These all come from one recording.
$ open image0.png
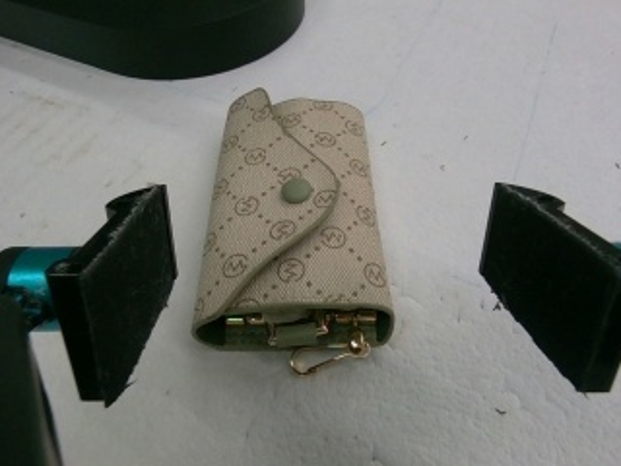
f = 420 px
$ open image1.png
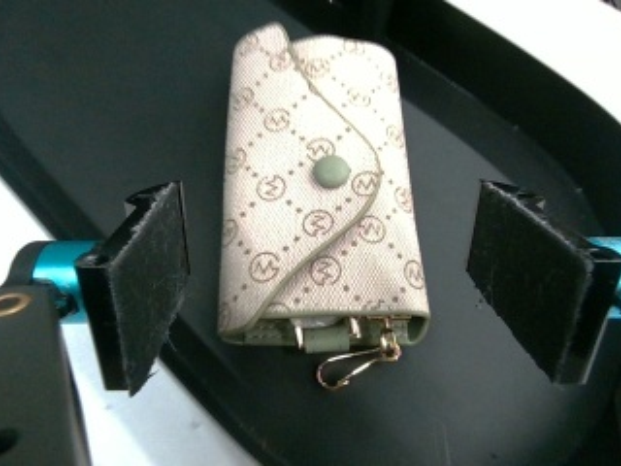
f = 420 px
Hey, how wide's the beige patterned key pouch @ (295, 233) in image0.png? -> 0.058 m
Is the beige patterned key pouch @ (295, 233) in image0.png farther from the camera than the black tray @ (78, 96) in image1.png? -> No
